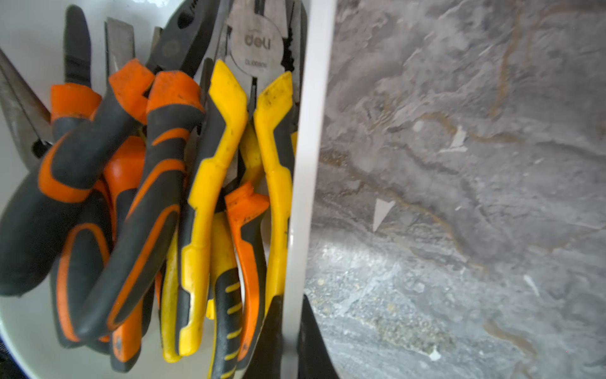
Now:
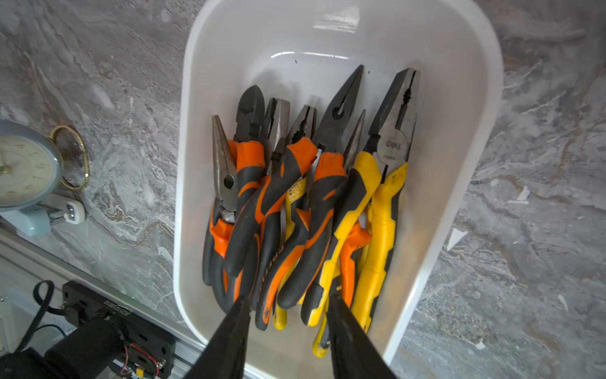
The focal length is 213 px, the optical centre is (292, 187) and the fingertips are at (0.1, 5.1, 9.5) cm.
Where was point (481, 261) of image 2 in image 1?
[419, 240]
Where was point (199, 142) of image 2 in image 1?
out of view
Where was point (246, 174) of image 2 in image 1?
[55, 131]
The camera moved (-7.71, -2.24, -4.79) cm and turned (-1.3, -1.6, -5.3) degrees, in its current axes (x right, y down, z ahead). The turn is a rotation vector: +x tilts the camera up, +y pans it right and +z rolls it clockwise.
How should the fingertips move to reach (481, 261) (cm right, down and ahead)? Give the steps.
Match in image 1: (419, 240)
Lens distortion: small
Without the rotation = (419, 240) rotated by (1.3, 1.6, 5.3) degrees = (421, 248)
Parallax in x = 421 - 481 = -60 px
Pixels from centre = 421 - 292 = 129 px
Depth = (focal length * move right - pixels from centre * move ahead) / parallax = (213 * (-7.71) - 129 * (-4.79)) / (-60) = (-1642.23 - (-617.91)) / (-60) = -1024.32 / (-60) = 17.1 cm
Right of the camera ≈ 15.4 cm
Down from the camera ≈ 5.6 cm
Offset = (right, down, depth) - fingertips = (15.4, 5.6, 17.1) - (0.1, 5.1, 9.5) = (15.3, 0.5, 7.6) cm
Between the fingers? no
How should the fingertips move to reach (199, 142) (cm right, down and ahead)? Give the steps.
Match in image 1: out of view, so can't triangulate
Depth ≈ 14.5 cm
Right of the camera ≈ -6.3 cm
Down from the camera ≈ -2.9 cm
Offset = (right, down, depth) - fingertips = (-6.3, -2.9, 14.5) - (0.1, 5.1, 9.5) = (-6.4, -8.0, 5.0) cm
Between the fingers? no
